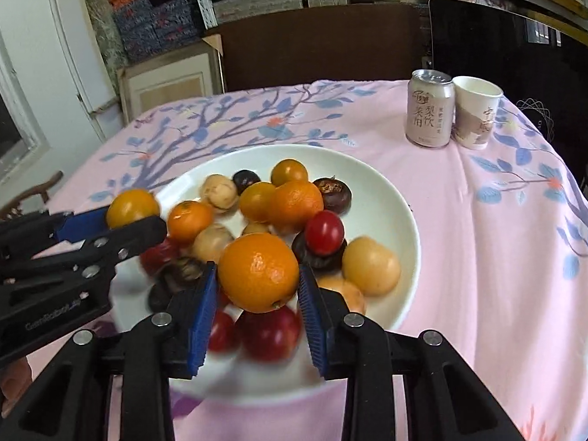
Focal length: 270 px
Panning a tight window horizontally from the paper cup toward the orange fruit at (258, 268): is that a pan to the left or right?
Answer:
left
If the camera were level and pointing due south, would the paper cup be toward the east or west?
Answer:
west
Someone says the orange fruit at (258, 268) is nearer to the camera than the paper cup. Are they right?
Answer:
yes
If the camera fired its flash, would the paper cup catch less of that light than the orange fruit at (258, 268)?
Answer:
yes
